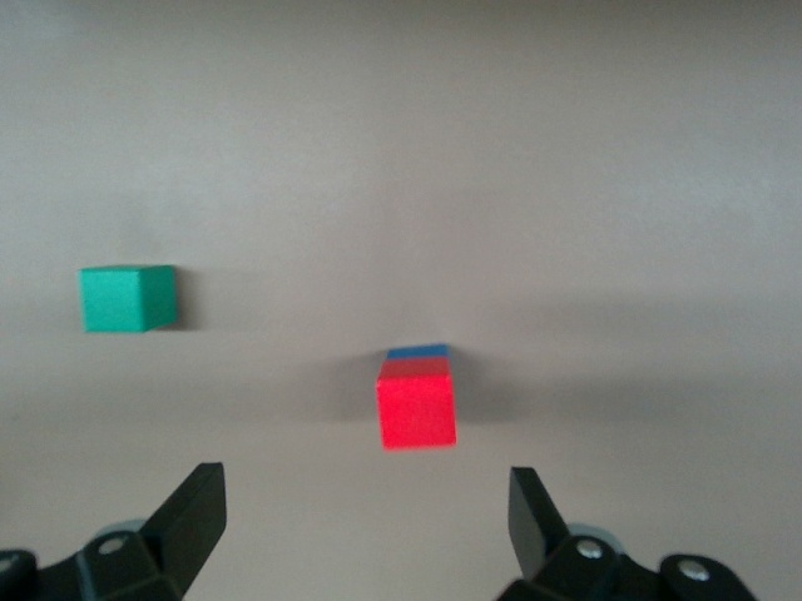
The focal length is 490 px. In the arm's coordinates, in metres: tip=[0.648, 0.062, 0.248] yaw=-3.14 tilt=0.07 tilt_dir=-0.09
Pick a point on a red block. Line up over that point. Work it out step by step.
Red block: at (414, 387)
Spot straight below the gripper: (408, 341)
Gap right in the image ≈ 0.009 m
Gap up in the image ≈ -0.012 m
Image right, in the arm's axes = (cos(yaw), sin(yaw)) = (cos(-3.14), sin(-3.14)) = (-1.000, -0.002)
Image up, in the arm's axes = (-sin(yaw), cos(yaw)) = (0.002, -1.000)
Move = gap right × image right + gap up × image up = 0.009 × (-1.000, -0.002) + (-0.012) × (0.002, -1.000) = (-0.009, 0.012) m
New position = tip + move = (0.648, 0.062) + (-0.009, 0.012) = (0.639, 0.074) m
Length of the move = √((-0.009)² + 0.012²) = 0.015 m
Lined up before the move (within 0.02 m)? 0.015 < 0.02, so yes
